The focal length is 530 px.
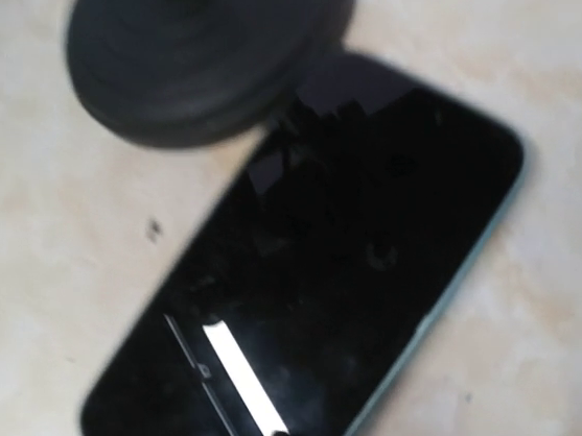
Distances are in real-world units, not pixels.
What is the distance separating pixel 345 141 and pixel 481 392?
3.06 inches

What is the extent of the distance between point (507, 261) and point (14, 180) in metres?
0.179

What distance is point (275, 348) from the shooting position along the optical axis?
140mm

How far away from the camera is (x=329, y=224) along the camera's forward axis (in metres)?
0.145

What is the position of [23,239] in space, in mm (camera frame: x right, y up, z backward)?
(-99, -8, -186)

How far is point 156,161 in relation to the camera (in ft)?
0.581

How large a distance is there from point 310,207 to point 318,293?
0.080 feet

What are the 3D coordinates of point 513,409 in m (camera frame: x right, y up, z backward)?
(0.056, -0.049, -0.124)

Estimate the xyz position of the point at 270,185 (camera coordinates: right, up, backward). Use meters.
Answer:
(-0.006, 0.010, -0.154)

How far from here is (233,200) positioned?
156 millimetres

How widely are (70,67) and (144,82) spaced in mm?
38

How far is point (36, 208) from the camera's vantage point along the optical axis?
0.617 feet

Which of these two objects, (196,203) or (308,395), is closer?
(308,395)

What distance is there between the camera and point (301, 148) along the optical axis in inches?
6.06

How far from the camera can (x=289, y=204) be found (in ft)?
0.492

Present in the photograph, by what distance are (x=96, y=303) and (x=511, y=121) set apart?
141 millimetres

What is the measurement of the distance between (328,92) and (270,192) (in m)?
0.035

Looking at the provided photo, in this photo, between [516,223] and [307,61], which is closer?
[516,223]

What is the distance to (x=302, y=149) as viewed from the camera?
6.05 inches

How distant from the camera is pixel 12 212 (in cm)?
19.2

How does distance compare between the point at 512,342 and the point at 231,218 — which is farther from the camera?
the point at 231,218
